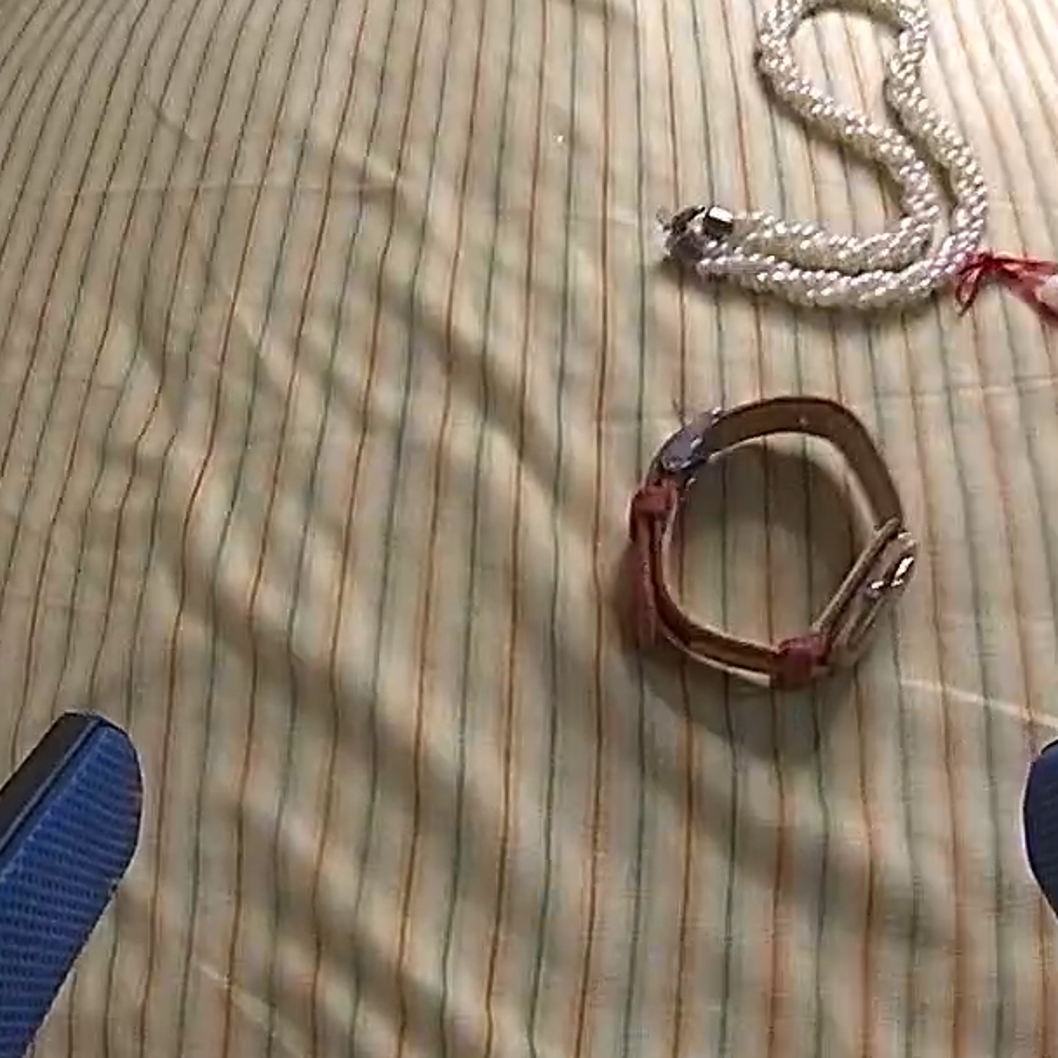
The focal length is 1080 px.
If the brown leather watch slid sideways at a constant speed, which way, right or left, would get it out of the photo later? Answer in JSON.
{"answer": "left"}
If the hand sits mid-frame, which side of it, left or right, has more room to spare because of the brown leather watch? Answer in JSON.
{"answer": "left"}
